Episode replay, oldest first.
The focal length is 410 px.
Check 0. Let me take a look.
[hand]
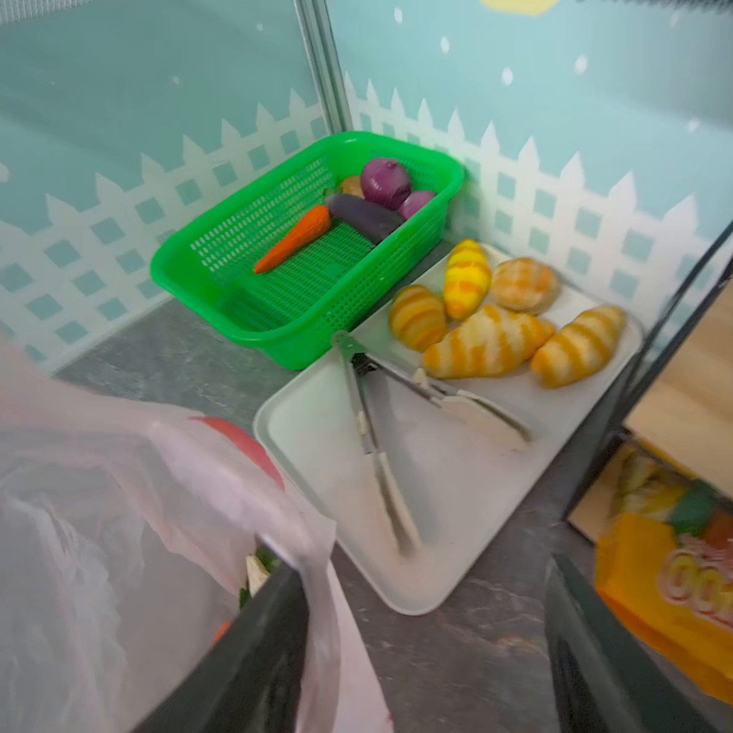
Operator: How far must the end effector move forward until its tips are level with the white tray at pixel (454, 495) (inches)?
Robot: 8.8 inches
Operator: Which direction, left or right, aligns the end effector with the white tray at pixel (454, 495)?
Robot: right
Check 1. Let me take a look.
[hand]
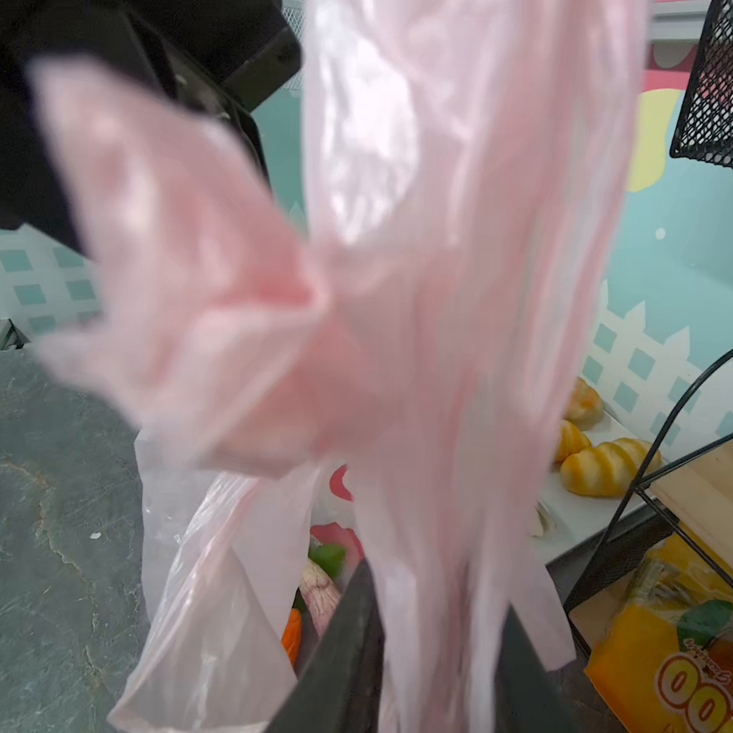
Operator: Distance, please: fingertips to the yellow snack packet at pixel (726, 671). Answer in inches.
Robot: 10.8 inches
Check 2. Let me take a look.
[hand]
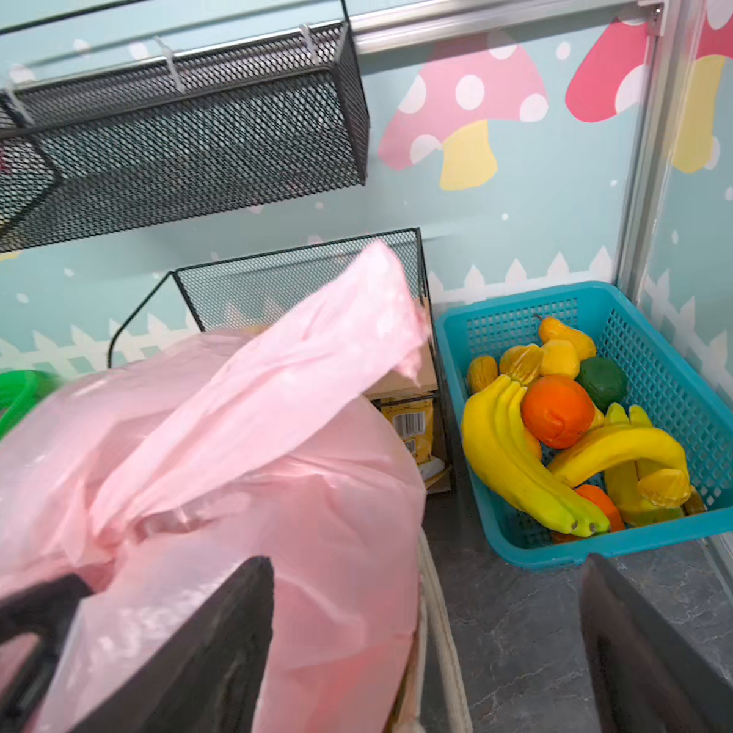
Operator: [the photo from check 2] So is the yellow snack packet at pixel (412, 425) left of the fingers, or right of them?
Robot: left
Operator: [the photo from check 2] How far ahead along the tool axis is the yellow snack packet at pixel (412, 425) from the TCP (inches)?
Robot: 11.9 inches
